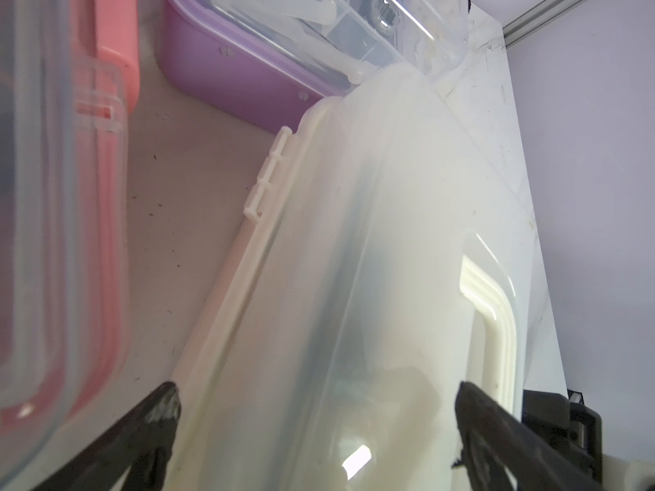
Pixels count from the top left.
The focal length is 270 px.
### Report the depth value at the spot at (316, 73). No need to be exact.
15 cm.

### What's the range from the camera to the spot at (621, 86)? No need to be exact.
50 cm.

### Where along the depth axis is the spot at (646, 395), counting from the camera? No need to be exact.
51 cm.

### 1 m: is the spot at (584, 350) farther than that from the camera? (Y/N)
N.

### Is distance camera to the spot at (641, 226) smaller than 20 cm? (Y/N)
N.

